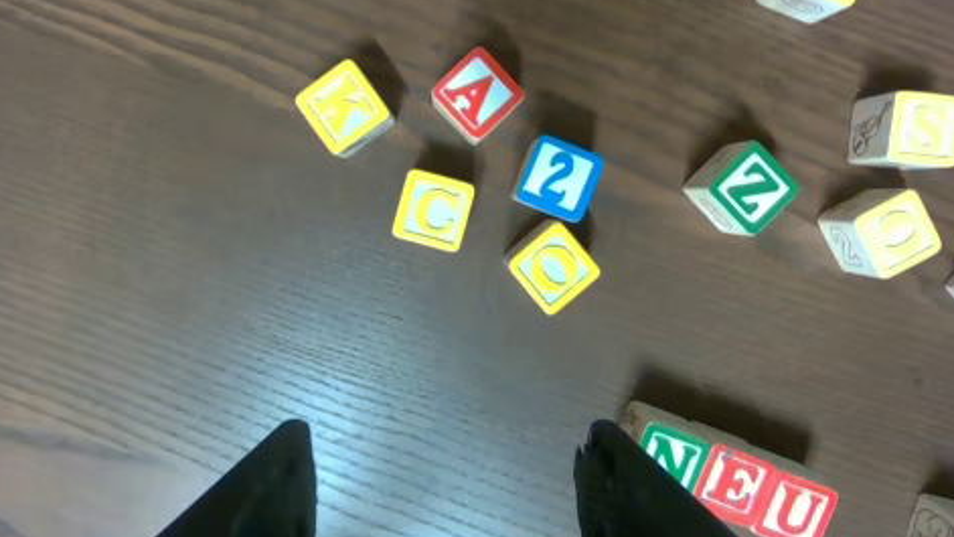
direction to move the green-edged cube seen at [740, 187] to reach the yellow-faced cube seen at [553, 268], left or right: left
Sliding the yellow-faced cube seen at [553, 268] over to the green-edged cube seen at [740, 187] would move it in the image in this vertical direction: up.
